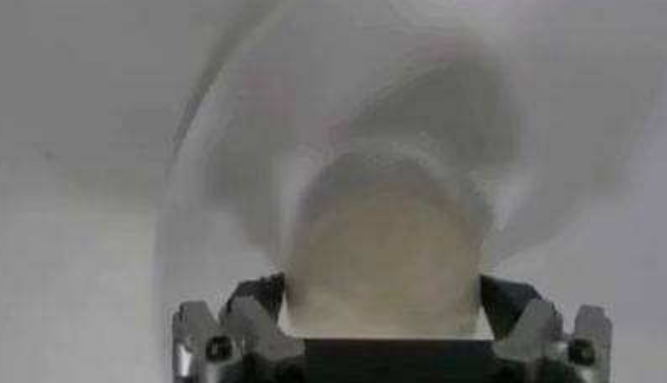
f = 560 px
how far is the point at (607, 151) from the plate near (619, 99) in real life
Approximately 0.9 in.
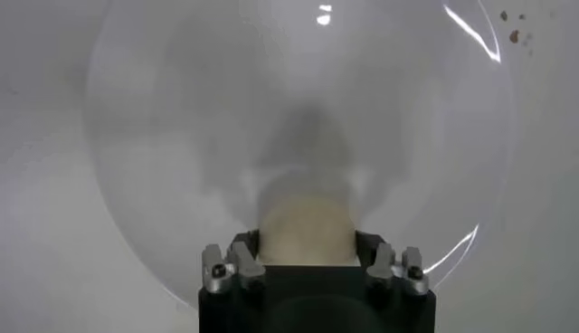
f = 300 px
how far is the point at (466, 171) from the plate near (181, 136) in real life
Approximately 9.3 in.
